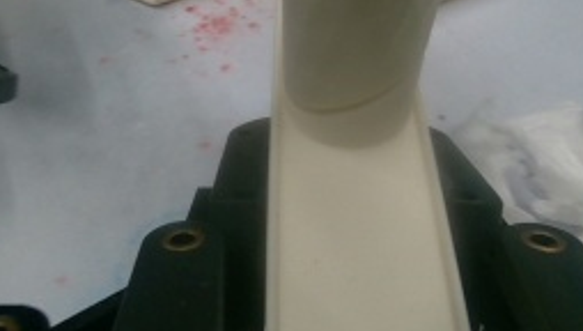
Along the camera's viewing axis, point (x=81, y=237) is 17.6 cm out.
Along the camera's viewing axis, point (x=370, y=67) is 8.2 cm out.
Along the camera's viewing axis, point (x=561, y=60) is 22.4 cm out.
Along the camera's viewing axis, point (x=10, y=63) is 23.3 cm out.
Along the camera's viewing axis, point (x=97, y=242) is 17.5 cm out.
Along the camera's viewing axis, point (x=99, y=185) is 18.9 cm out.
